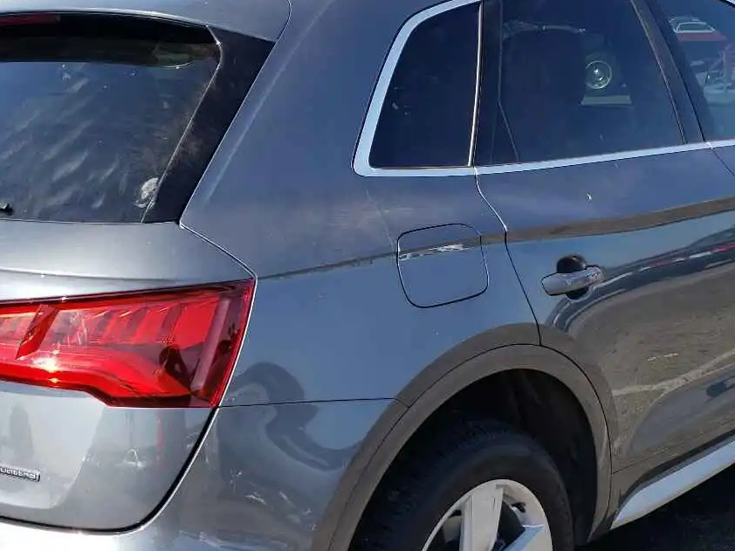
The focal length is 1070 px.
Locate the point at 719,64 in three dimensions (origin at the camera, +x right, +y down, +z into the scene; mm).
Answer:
(1095, -654, 3400)

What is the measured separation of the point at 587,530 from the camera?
2.79 m

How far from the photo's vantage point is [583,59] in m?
2.93

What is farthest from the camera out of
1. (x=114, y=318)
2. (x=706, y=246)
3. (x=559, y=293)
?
(x=706, y=246)

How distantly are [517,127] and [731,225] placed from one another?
840 millimetres

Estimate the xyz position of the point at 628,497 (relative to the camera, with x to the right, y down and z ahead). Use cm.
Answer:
(70, 60, 288)

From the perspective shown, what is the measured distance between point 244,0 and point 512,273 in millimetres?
830

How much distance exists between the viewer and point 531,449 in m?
2.43

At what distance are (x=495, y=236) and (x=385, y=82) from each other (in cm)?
41

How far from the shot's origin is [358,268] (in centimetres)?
209

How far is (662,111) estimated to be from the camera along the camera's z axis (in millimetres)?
3078

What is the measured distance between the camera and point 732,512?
373 centimetres

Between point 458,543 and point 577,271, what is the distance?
0.70 meters

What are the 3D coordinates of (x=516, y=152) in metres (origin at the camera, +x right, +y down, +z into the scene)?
(0.36, -0.29, 2.60)

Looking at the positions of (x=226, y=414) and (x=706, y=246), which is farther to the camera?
(x=706, y=246)

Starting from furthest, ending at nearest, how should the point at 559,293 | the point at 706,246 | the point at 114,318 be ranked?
1. the point at 706,246
2. the point at 559,293
3. the point at 114,318

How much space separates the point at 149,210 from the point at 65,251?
167 millimetres

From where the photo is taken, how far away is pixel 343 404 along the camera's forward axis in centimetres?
199

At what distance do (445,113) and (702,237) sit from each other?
3.03 feet

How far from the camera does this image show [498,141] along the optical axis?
258cm

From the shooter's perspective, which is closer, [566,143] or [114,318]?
[114,318]

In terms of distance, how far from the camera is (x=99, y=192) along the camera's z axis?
2025mm

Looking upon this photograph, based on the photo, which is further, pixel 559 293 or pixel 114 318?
pixel 559 293
